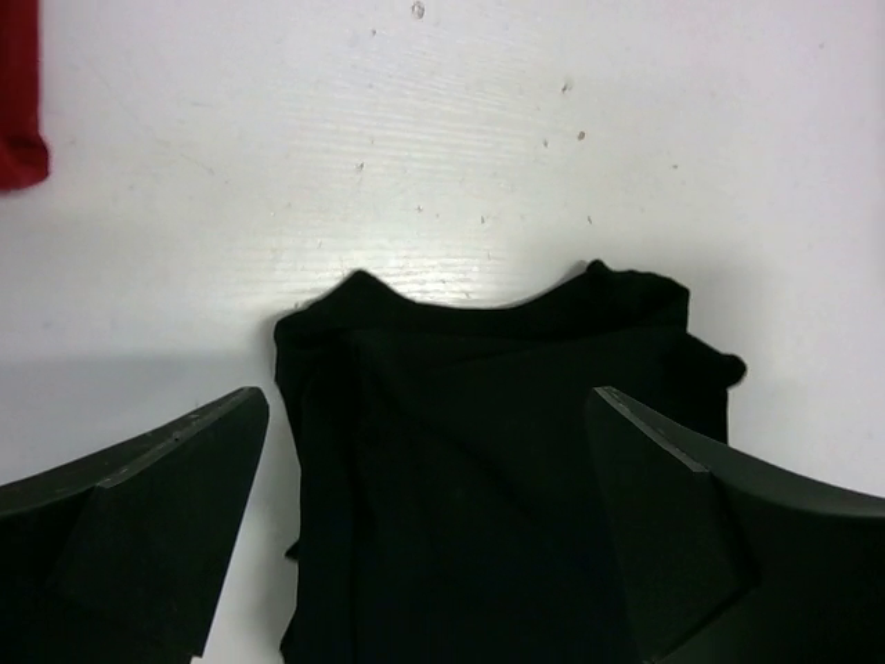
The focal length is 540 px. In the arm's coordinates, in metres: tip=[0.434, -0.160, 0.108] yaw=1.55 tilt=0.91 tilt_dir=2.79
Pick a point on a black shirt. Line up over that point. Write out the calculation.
Black shirt: pixel (484, 457)
Going straight down, the gripper lands at: (345, 363)
Gap right in the image ≈ 0.067 m
Gap up in the image ≈ -0.049 m
Image right, in the arm's axes = (cos(yaw), sin(yaw)) = (cos(1.55), sin(1.55)) = (0.021, 1.000)
Image up, in the arm's axes = (-sin(yaw), cos(yaw)) = (-1.000, 0.021)
Move = gap right × image right + gap up × image up = 0.067 × (0.021, 1.000) + (-0.049) × (-1.000, 0.021) = (0.050, 0.066) m
Target = tip + move = (0.434, -0.160) + (0.050, 0.066) = (0.484, -0.094) m
Distance to move = √(0.050² + 0.066²) = 0.083 m
Lined up before moving (within 0.02 m)? 0.083 ≥ 0.02, so no
